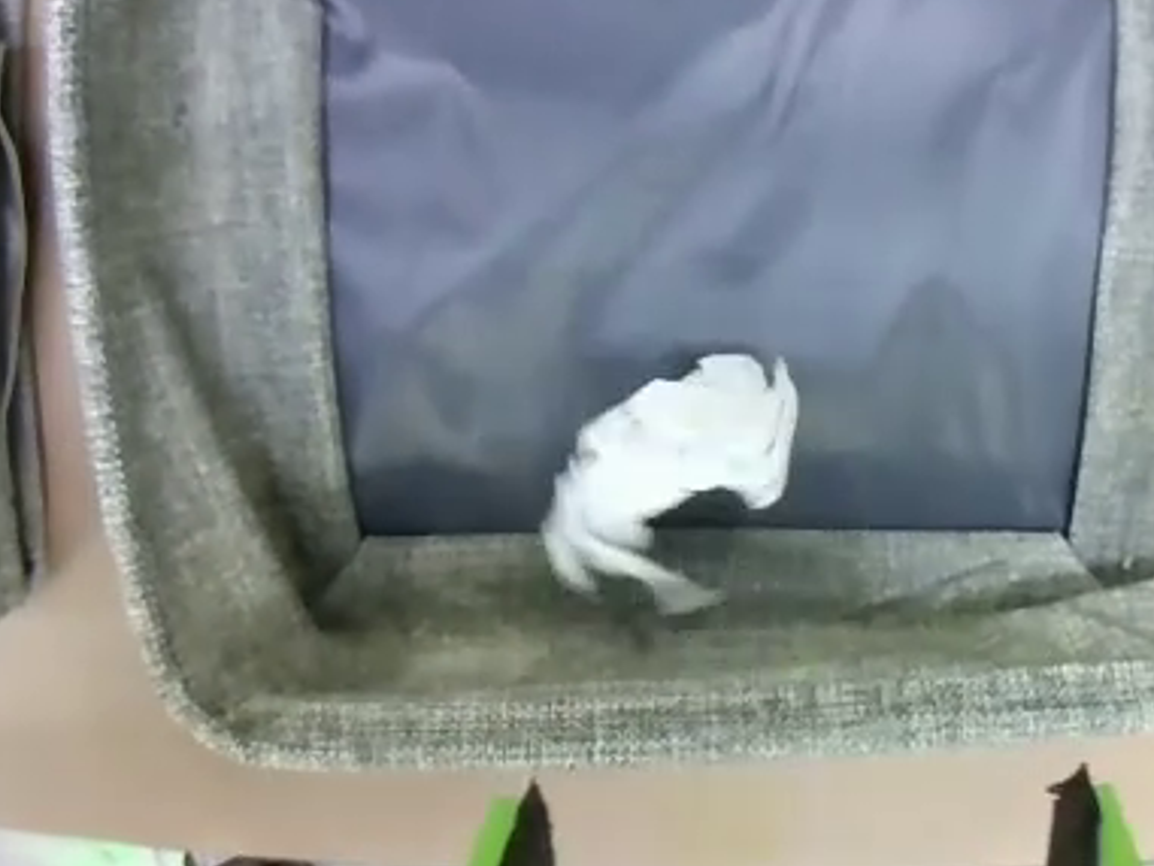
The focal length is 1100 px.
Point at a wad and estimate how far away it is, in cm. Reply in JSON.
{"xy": [670, 476], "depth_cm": 29.0}
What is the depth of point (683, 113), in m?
0.268
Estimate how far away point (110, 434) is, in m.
0.209
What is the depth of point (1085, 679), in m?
0.270
